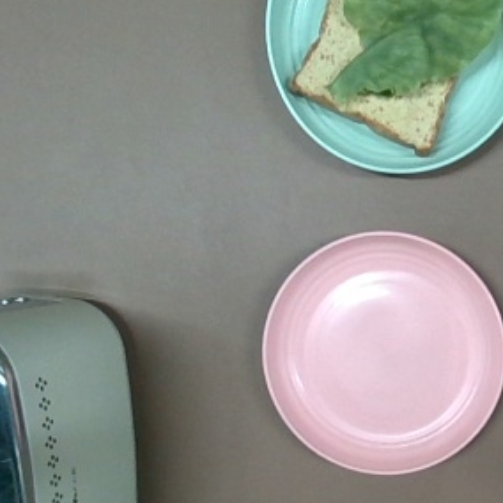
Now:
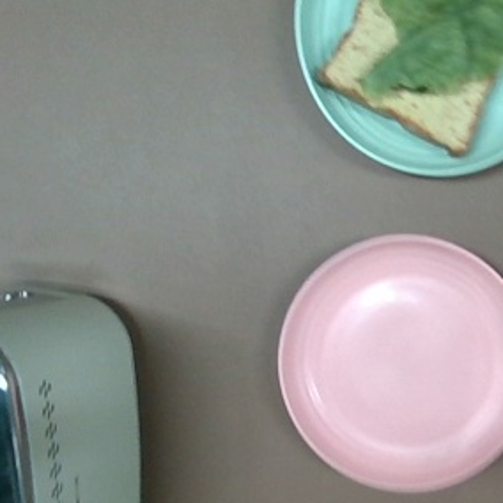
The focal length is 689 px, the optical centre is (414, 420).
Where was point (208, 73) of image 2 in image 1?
[186, 87]
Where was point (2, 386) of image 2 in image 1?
[1, 382]
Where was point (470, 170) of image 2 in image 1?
[436, 168]
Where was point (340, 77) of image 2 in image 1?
[310, 84]
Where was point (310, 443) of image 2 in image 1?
[296, 433]
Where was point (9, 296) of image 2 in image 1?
[6, 301]
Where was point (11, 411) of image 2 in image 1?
[10, 406]
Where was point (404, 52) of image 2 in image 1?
[368, 59]
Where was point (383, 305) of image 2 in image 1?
[360, 299]
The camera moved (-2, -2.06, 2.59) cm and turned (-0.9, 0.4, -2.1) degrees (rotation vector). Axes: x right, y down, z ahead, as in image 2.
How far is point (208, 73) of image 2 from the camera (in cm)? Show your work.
Same point in image 1: (186, 87)
Lens distortion: small
With the camera's turn undone = (186, 87) rotated by (0.9, -0.4, 2.1) degrees = (192, 64)
Disparity in x = 192 - 208 = -16 px
Pixels from centre = 192 - 414 = -222 px
Depth = (focal length · move right - pixels from centre · move ahead) / disparity = (689 · (-2) - (-222) · 2.59) / (-16) = (-1378 - (-574.98)) / (-16) = -803.02 / (-16) = 50.2 cm
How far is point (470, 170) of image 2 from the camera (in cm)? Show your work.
Same point in image 1: (436, 168)
Lens distortion: small
With the camera's turn undone = (436, 168) rotated by (0.9, -0.4, 2.1) degrees = (441, 157)
Disparity in x = 441 - 470 = -29 px
Pixels from centre = 441 - 414 = 27 px
Depth = (focal length · move right - pixels from centre · move ahead) / disparity = (689 · (-2) - 27 · 2.59) / (-29) = (-1378 - 69.93) / (-29) = -1447.93 / (-29) = 49.9 cm
